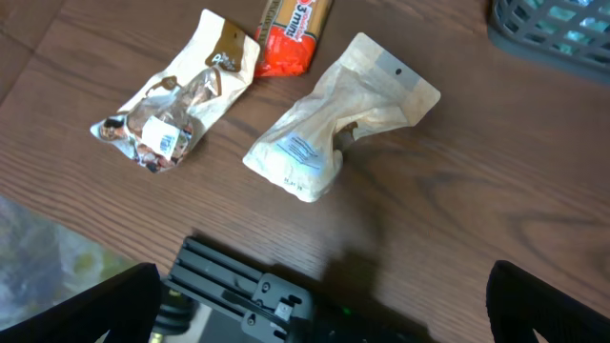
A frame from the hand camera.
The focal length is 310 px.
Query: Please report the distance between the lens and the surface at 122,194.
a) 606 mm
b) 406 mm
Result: b
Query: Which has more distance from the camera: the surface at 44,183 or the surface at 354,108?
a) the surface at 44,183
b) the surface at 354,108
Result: a
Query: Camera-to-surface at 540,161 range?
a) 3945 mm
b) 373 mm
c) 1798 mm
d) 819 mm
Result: b
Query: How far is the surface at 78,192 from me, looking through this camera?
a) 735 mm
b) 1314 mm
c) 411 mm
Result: c
